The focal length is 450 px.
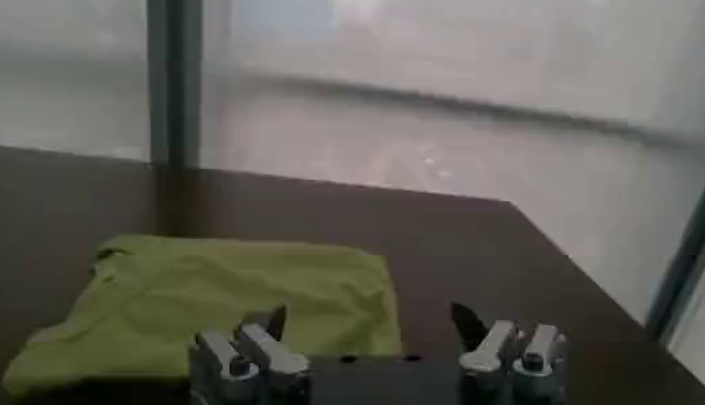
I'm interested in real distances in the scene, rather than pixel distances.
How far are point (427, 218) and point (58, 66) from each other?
0.760 m

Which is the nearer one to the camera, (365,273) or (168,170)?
(365,273)

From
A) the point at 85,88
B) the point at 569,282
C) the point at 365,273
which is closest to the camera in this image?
the point at 365,273

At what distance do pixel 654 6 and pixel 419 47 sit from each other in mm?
521

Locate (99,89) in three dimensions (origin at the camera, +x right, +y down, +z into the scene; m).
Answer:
(-0.503, -0.223, 0.884)

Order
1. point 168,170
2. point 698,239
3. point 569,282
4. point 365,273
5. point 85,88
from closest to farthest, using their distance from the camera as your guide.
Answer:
1. point 365,273
2. point 569,282
3. point 168,170
4. point 85,88
5. point 698,239

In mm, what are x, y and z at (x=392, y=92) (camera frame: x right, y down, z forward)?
(85, -235, 964)

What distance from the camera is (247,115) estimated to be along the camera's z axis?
948mm

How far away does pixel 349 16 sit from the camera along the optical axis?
90.1 cm

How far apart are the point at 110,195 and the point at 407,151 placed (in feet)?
2.021

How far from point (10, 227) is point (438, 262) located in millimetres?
498

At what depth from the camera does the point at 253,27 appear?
88.8 cm

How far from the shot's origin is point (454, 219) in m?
0.708

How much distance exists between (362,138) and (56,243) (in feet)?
2.115

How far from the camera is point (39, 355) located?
29.6 cm

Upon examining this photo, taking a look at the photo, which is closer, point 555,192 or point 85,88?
point 85,88

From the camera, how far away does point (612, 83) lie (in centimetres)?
100.7

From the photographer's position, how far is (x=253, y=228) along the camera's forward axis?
0.575 meters

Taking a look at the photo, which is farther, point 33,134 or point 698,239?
point 698,239

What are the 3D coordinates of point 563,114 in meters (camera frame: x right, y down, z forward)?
(0.482, -0.201, 1.020)

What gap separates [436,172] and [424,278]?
0.554 m

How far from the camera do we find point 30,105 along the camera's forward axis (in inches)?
34.61

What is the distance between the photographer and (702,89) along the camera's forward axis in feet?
3.392
